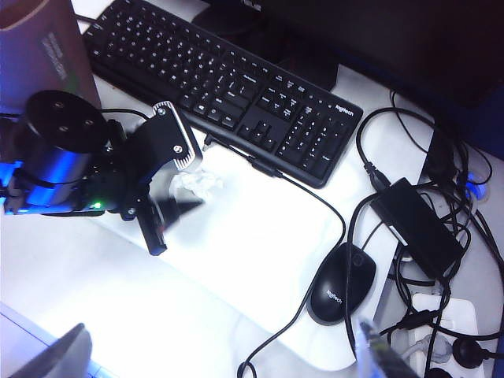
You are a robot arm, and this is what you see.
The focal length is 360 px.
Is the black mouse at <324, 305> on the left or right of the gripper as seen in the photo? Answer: right
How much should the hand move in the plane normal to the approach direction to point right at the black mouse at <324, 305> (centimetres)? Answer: 8.4cm to the right / 25.5cm down
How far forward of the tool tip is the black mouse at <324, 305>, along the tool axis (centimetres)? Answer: around 22.6cm
